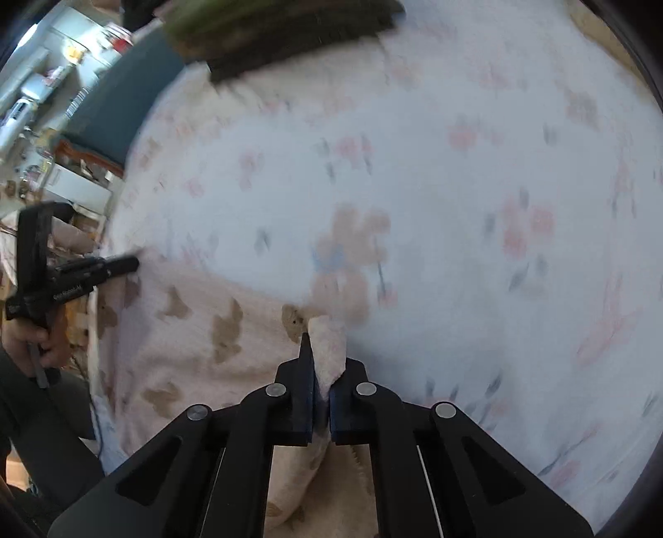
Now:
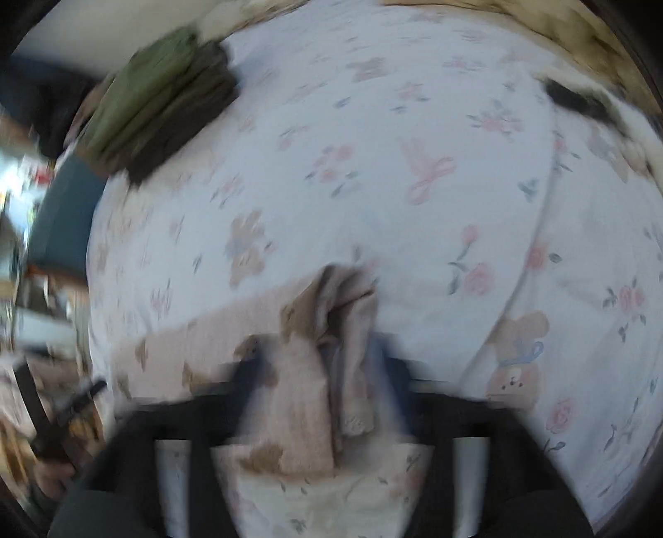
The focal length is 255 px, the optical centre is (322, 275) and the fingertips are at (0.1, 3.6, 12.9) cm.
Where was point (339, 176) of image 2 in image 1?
[528, 255]
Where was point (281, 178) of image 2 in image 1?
[442, 192]
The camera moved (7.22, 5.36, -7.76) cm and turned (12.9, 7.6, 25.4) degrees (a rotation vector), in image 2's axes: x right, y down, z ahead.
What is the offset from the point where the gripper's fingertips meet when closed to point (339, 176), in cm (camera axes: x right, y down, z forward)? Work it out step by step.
Same point in image 1: (528, 255)
Lens distortion: too large to triangulate
Depth by eye ≈ 20.2 cm
Right of the camera ≈ 1.5 cm
Down from the camera ≈ -8.3 cm
Offset = (right, down, depth) - fingertips = (1.5, -8.3, 20.2) - (0.1, 3.6, 12.9) = (1.4, -11.9, 7.3) cm
If I closed now, would that point be between the fingertips? no
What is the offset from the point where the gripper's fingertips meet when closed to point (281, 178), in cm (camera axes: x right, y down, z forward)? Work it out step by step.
Same point in image 1: (442, 192)
Lens distortion: too large to triangulate
Depth by eye ≈ 23.3 cm
Right of the camera ≈ -4.0 cm
Down from the camera ≈ -9.4 cm
Offset = (right, down, depth) - fingertips = (-4.0, -9.4, 23.3) - (0.1, 3.6, 12.9) = (-4.1, -13.0, 10.4) cm
If I closed now, would that point be between the fingertips? no
